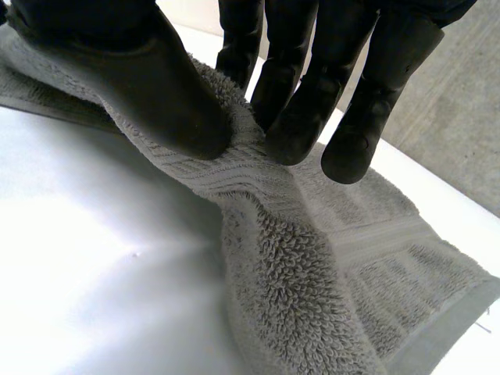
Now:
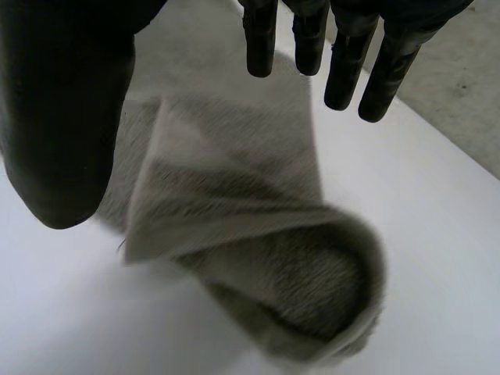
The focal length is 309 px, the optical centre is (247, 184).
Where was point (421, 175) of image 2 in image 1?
out of view
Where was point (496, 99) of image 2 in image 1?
out of view
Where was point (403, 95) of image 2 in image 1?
[464, 188]
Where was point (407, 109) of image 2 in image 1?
[473, 204]
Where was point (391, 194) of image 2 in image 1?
out of view
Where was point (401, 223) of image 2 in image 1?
out of view
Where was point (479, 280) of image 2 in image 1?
out of view
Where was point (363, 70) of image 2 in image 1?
[415, 162]
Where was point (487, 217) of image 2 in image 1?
out of view
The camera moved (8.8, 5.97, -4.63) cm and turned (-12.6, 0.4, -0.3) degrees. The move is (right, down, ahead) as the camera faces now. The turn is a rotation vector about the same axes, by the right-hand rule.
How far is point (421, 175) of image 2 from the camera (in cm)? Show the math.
Same point in image 1: out of view, so can't triangulate
Estimated depth: about 41.5 cm
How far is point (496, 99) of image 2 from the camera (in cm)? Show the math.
Same point in image 1: out of view, so can't triangulate
Estimated depth: about 49.3 cm
